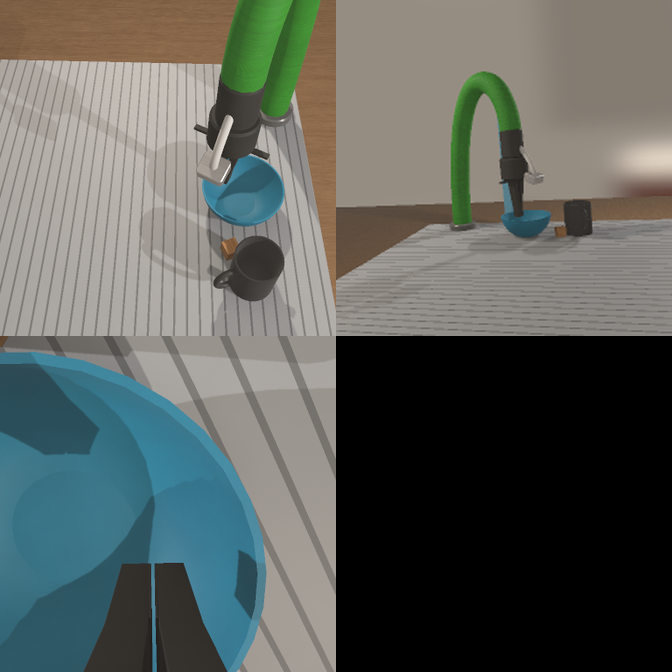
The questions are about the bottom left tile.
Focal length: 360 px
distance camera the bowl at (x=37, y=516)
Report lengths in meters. about 0.172 meters
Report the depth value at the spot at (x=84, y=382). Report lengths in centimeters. about 11.5 centimeters
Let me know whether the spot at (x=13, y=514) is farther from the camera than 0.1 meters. yes
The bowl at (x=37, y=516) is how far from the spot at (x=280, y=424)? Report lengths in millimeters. about 123 millimeters
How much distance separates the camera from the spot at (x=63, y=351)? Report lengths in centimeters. about 15.4 centimeters
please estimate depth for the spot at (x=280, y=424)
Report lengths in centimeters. about 16.8 centimeters
